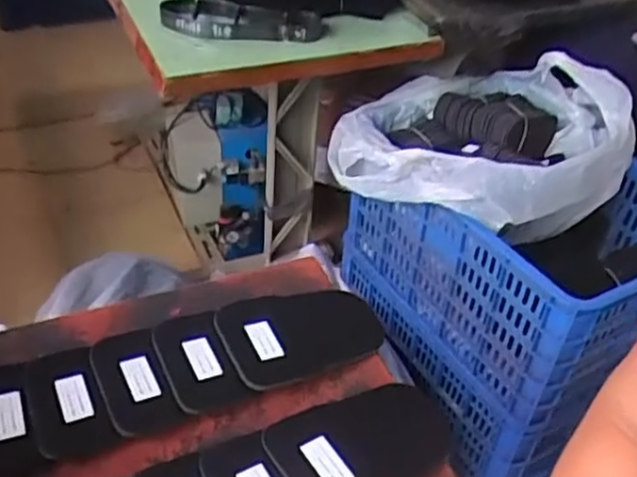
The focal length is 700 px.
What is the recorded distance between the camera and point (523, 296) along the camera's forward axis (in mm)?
1059

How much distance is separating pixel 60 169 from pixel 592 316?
159.7cm

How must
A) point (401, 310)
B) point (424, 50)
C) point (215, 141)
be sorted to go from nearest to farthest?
point (424, 50) → point (401, 310) → point (215, 141)

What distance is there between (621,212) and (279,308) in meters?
0.884

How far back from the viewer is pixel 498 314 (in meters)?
1.139

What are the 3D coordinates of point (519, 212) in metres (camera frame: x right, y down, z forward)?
(0.316, -0.042, 1.092)

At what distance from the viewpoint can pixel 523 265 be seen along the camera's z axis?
3.423ft

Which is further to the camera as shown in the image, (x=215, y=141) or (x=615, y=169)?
(x=215, y=141)

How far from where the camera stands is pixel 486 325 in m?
1.173

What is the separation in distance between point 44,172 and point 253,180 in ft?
2.477

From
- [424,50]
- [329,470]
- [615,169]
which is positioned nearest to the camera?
[329,470]

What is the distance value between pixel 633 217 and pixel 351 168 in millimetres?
522

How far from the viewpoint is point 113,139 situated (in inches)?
79.67

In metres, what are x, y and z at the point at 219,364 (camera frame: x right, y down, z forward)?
(-0.079, 0.101, 0.555)

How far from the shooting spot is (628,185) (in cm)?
122.3

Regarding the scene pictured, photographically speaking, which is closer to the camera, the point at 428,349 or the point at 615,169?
the point at 615,169

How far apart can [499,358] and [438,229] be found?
244 millimetres

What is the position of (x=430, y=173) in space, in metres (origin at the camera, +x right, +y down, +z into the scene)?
(0.181, -0.106, 1.128)

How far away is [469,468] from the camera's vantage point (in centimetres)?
133.2

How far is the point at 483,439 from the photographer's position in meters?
1.280

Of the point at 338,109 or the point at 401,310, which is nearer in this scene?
the point at 401,310

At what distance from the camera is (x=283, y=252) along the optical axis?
1777mm

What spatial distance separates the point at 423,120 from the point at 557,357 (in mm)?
544
